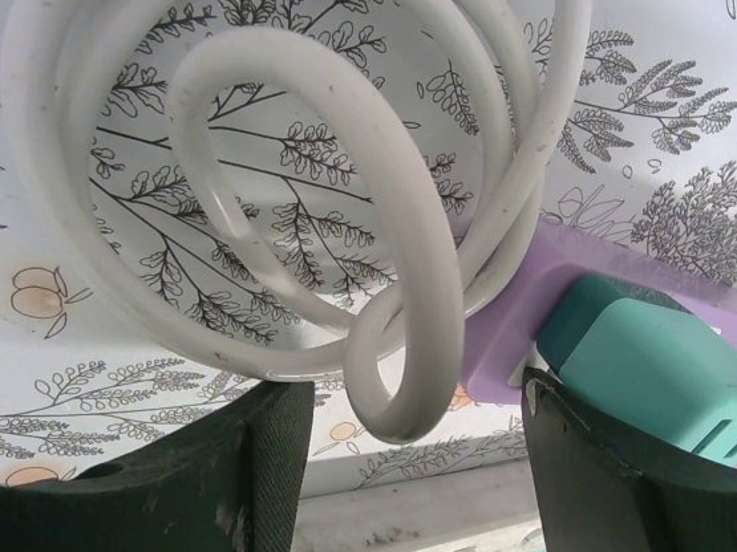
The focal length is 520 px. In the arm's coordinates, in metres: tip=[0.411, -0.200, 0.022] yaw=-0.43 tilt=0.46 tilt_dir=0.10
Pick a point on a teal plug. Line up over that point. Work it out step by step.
Teal plug: pixel (622, 345)
Where the gripper would land: (390, 337)
Offset right in the image ≈ 0.034 m
Offset up in the image ≈ 0.030 m
Image right, in the arm's axes = (cos(yaw), sin(yaw)) = (cos(-0.43), sin(-0.43)) = (0.909, -0.417)
Image up, in the arm's axes = (-sin(yaw), cos(yaw)) = (0.417, 0.909)
Move = offset right × image right + offset up × image up = 0.034 × (0.909, -0.417) + 0.030 × (0.417, 0.909) = (0.043, 0.013) m
Goal = tip + move = (0.411, -0.200) + (0.043, 0.013) = (0.454, -0.187) m
Distance to move = √(0.043² + 0.013²) = 0.045 m
Lined up before the move (within 0.02 m)? 0.045 ≥ 0.02, so no
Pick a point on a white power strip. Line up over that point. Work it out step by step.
White power strip: pixel (433, 551)
Where the gripper would land: (390, 337)
Offset right in the image ≈ 0.005 m
Offset up in the image ≈ -0.087 m
Image right, in the arm's axes = (cos(yaw), sin(yaw)) = (cos(-0.43), sin(-0.43)) = (0.909, -0.417)
Image up, in the arm's axes = (-sin(yaw), cos(yaw)) = (0.417, 0.909)
Move = offset right × image right + offset up × image up = 0.005 × (0.909, -0.417) + (-0.087) × (0.417, 0.909) = (-0.032, -0.081) m
Goal = tip + move = (0.411, -0.200) + (-0.032, -0.081) = (0.379, -0.281) m
Distance to move = √((-0.032)² + (-0.081)²) = 0.087 m
Lined up before the move (within 0.02 m)? 0.087 ≥ 0.02, so no
